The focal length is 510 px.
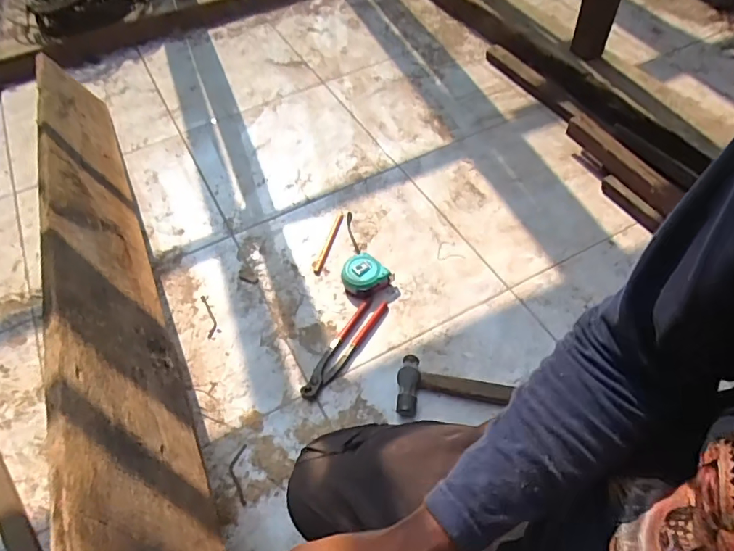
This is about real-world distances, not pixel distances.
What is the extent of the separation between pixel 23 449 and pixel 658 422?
2.956ft

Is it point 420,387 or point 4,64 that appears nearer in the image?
point 420,387

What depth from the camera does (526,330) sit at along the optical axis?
0.875m

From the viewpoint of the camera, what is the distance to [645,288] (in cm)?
32.4

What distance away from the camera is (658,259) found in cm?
31.5

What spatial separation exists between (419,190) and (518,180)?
0.710ft

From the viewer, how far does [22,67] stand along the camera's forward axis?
1.550 m

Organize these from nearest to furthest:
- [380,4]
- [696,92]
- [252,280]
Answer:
1. [252,280]
2. [696,92]
3. [380,4]

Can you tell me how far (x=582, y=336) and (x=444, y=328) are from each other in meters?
0.520

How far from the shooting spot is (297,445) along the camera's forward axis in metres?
0.784

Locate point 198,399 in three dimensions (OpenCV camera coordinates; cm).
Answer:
(-27.7, 20.4, 83.5)

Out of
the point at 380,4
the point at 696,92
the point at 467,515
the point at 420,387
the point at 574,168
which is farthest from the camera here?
the point at 380,4

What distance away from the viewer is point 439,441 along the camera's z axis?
0.549 m

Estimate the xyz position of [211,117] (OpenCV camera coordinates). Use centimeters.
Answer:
(-41.9, -42.6, 136.7)

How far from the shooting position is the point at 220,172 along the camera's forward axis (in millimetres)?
1185

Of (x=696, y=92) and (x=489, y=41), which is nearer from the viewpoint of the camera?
(x=696, y=92)

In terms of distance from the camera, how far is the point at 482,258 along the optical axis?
3.214 ft

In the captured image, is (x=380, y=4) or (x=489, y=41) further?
(x=380, y=4)

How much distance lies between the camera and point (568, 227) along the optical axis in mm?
1005

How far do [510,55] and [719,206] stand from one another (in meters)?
1.245

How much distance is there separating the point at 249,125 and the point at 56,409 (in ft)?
3.149

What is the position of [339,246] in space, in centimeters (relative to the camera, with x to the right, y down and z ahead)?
(-5.5, -5.9, 102.5)

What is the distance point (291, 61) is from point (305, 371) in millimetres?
1062
